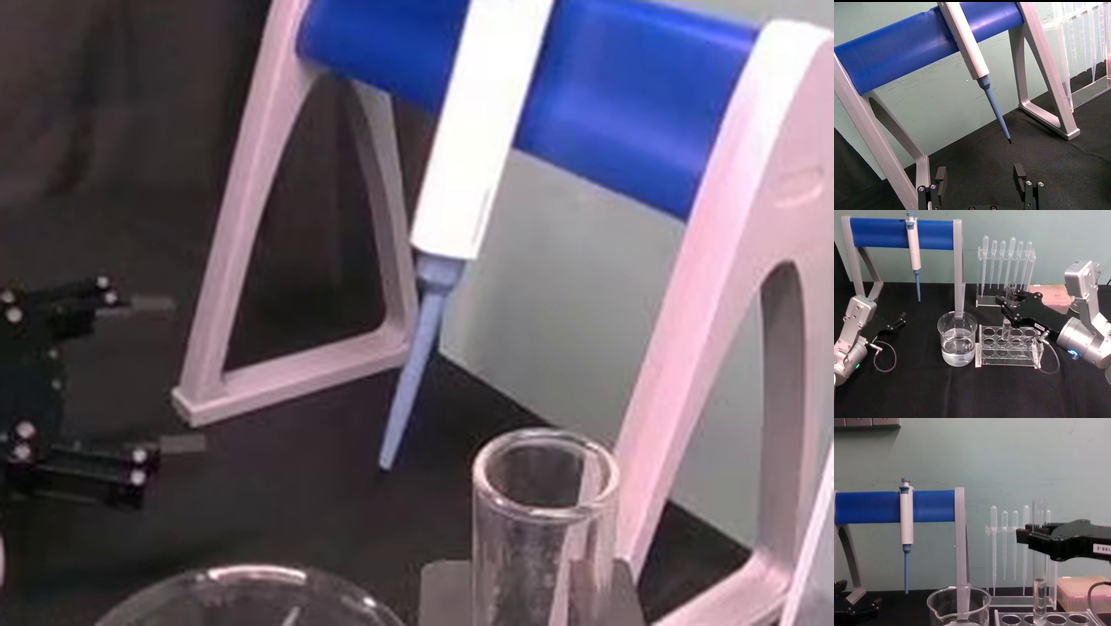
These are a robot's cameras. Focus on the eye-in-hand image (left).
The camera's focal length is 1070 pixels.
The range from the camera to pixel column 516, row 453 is 5.4 inches.
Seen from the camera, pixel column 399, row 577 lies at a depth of 20.4 inches.
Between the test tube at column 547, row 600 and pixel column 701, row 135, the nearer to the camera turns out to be the test tube at column 547, row 600.
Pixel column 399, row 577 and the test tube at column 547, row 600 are 15.7 inches apart.
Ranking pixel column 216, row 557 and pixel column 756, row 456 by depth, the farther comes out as pixel column 756, row 456.
